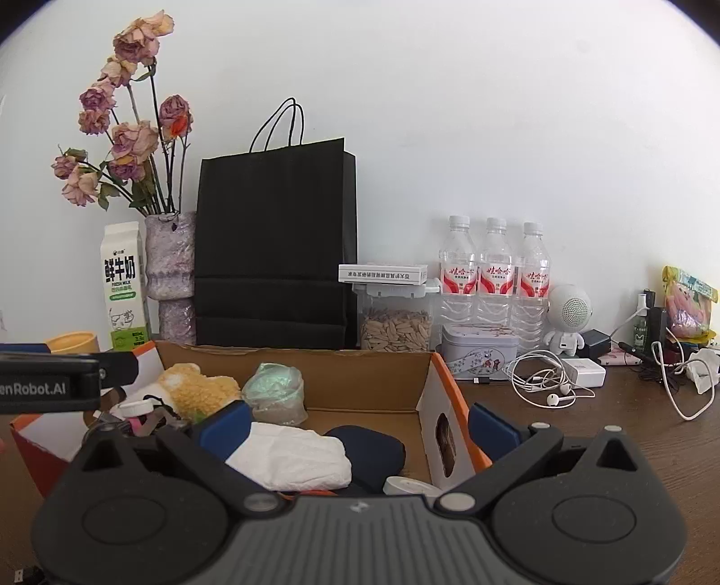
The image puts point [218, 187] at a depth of 46 cm.
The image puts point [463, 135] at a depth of 48 cm.
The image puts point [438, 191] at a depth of 51 cm.
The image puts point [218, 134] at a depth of 54 cm.
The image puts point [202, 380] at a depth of 29 cm.
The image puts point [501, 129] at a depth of 47 cm.
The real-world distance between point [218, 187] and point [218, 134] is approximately 18 cm.
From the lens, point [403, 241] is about 54 cm away.
